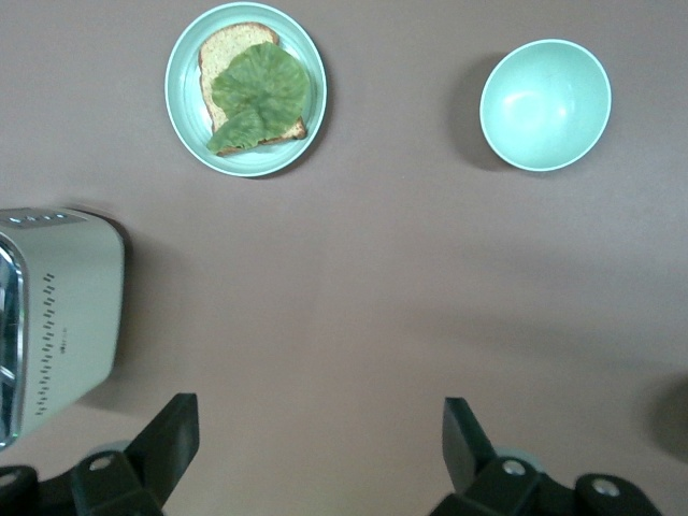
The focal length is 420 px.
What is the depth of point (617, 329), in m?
0.528
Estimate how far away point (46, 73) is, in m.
0.540
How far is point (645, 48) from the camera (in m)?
0.470
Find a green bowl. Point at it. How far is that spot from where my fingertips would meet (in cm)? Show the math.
Where the fingertips would meet: pixel (321, 420), depth ~ 16.4 cm
Green bowl: pixel (545, 102), depth ~ 48.3 cm
Ahead = object depth - fingertip depth = 48.3 - 16.4 = 31.9 cm
Right of the fingertips ~ 24.2 cm
Down from the fingertips ~ -24.9 cm
Straight-line distance = sqrt(ahead**2 + right**2 + down**2) = sqrt(31.9**2 + 24.2**2 + (-24.9)**2) = 47.2 cm
